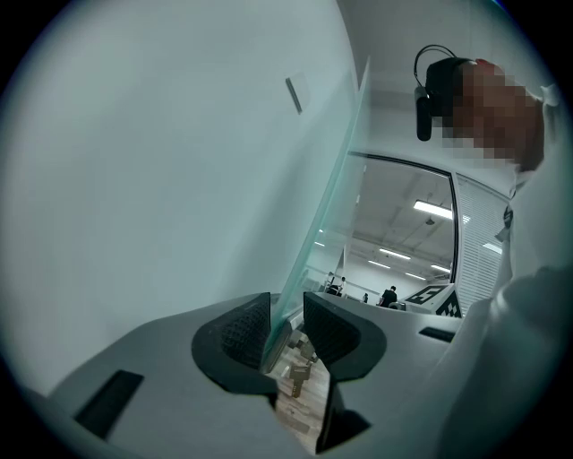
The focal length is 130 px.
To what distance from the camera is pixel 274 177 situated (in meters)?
0.258

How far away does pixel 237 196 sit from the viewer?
20.1 centimetres

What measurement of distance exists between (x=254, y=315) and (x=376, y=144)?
5.483 ft

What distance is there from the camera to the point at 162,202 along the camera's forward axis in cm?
11.5

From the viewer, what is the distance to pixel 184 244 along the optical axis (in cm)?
15.0

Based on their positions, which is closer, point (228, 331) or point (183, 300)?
point (228, 331)

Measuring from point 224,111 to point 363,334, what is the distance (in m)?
0.244

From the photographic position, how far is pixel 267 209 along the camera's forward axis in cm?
26.8

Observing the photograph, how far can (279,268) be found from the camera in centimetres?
38.0

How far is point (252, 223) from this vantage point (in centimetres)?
24.4

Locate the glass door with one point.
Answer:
(322, 233)

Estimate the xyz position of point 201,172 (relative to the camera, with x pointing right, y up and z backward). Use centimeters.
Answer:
(-10.4, 6.9, -14.4)

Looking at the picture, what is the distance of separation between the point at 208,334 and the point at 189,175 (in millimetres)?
161

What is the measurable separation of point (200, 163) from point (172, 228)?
8.5cm

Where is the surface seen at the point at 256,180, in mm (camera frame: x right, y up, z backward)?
(-52, 83, -224)

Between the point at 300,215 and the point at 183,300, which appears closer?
the point at 183,300

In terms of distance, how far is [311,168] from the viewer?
0.373 metres

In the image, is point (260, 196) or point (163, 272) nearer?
point (163, 272)
